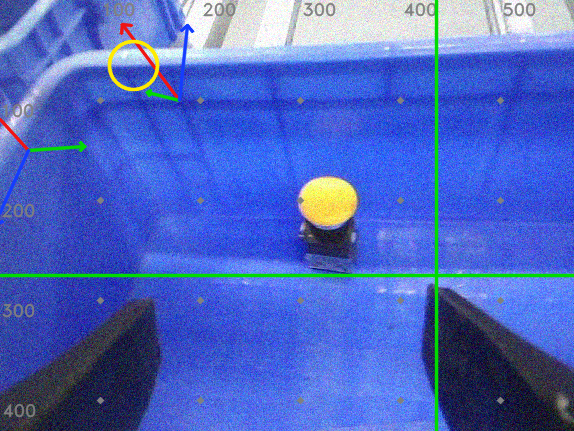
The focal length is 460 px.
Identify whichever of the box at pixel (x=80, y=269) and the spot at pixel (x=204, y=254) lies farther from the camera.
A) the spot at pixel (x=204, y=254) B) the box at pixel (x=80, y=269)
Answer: A) the spot at pixel (x=204, y=254)
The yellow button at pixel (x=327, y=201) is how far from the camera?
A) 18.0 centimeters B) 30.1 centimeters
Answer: B) 30.1 centimeters
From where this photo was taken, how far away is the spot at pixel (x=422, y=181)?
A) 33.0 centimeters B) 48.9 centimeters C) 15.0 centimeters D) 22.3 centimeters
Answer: A) 33.0 centimeters
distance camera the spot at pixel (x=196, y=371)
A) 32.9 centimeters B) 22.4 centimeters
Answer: A) 32.9 centimeters
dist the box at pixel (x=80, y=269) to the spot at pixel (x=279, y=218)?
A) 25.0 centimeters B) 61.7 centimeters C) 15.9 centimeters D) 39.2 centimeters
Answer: C) 15.9 centimeters
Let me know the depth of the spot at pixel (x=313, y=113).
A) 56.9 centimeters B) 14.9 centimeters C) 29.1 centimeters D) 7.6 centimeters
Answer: C) 29.1 centimeters
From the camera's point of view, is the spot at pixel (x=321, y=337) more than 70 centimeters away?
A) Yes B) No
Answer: B) No
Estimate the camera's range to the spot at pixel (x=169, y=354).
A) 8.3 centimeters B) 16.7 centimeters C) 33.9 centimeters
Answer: C) 33.9 centimeters
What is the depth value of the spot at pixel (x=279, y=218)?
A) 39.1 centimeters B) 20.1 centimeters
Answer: A) 39.1 centimeters
